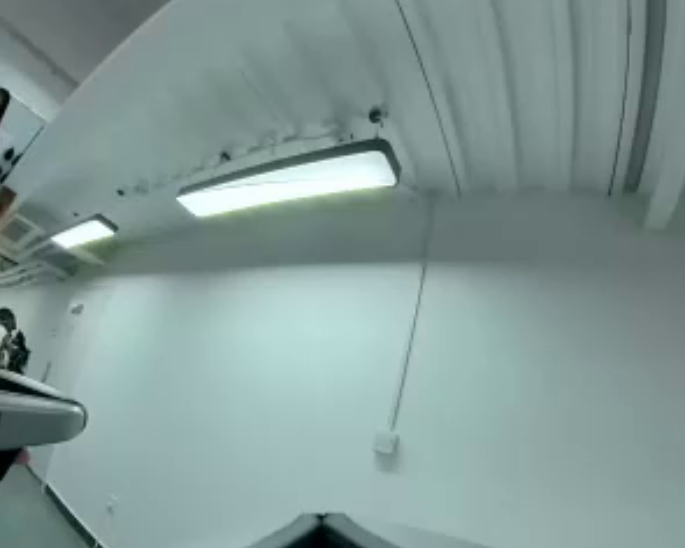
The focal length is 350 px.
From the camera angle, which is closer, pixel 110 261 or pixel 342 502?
pixel 342 502

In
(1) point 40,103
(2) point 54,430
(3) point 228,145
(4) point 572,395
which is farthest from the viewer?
(1) point 40,103

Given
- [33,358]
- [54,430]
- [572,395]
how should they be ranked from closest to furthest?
[54,430], [572,395], [33,358]

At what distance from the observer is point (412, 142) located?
5.490ft

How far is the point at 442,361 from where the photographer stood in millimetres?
1456

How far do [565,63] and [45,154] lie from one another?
135.81 inches

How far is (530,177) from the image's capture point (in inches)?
63.77

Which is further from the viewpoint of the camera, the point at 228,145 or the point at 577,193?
the point at 228,145

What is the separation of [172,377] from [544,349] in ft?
7.157

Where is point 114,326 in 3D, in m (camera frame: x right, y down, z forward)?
(-2.123, 0.426, 2.871)

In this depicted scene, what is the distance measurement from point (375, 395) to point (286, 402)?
47.1cm

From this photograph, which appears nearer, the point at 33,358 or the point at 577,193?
the point at 577,193

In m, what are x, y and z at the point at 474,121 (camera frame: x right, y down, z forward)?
(0.575, -0.676, 1.484)

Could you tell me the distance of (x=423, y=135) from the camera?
1.627 metres

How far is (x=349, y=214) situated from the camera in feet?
7.358

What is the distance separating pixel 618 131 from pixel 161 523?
9.785ft

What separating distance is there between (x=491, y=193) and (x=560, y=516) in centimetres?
150.8

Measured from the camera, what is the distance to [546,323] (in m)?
1.348

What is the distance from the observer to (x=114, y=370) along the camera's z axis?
250.5 centimetres

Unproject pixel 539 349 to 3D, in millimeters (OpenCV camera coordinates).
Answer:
(802, 280, 1301)

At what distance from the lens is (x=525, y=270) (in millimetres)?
1527

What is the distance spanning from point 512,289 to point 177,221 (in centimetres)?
269.3

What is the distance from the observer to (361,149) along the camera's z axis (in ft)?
4.348
